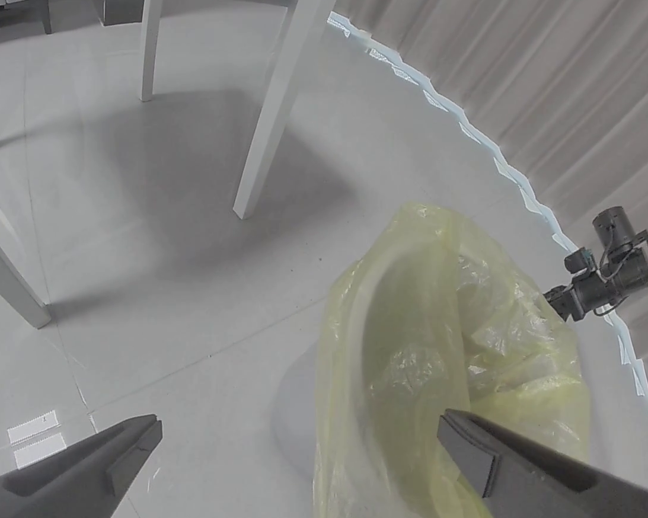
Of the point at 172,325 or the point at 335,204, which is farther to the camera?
the point at 335,204

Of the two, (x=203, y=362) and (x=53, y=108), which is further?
(x=53, y=108)

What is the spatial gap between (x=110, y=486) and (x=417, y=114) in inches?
49.53

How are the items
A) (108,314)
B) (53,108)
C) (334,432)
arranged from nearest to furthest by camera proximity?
(334,432) → (108,314) → (53,108)

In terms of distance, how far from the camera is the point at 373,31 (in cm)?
135.0

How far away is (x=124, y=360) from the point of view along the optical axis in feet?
0.991

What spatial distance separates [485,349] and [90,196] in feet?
1.821

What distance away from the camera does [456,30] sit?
1.142 meters

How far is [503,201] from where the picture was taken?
991 mm

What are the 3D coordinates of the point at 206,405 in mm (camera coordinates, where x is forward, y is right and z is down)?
(319, -135, 171)

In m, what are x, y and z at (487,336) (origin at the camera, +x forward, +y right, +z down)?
(0.275, 0.158, 0.074)

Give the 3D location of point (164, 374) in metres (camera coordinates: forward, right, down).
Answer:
(0.316, -0.185, 0.136)

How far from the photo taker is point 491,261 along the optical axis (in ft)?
0.875

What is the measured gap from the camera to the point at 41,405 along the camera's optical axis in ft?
0.760

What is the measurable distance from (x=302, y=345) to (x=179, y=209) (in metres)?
0.278

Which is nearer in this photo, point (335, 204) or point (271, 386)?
point (271, 386)

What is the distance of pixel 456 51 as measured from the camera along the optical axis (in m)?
1.160

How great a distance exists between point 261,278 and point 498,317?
310 millimetres

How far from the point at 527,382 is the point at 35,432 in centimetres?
49.9

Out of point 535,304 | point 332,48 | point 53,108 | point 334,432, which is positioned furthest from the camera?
point 332,48

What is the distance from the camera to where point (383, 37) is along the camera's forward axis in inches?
52.97

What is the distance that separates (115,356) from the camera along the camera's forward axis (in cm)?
29.9

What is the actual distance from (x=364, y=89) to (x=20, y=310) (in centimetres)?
111.2
